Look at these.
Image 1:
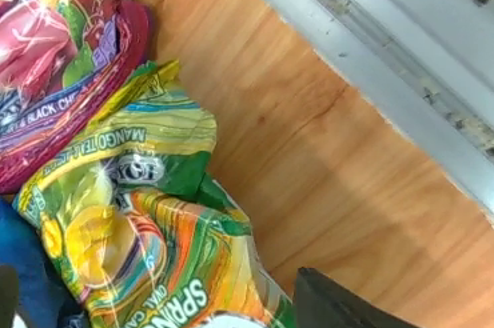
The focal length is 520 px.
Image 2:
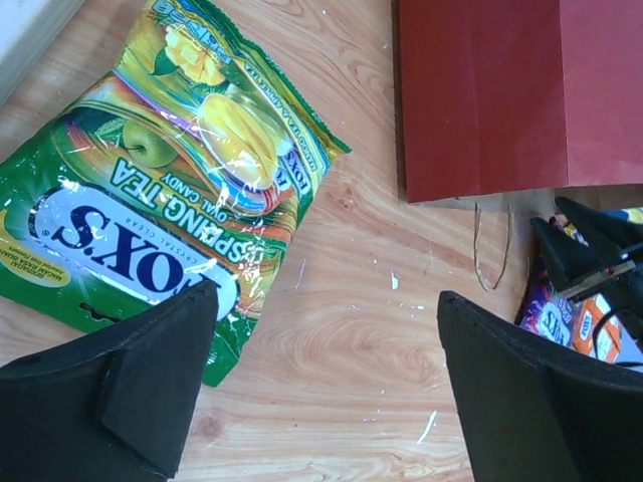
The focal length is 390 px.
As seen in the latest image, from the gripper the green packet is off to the left.
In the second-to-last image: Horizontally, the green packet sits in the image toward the left.
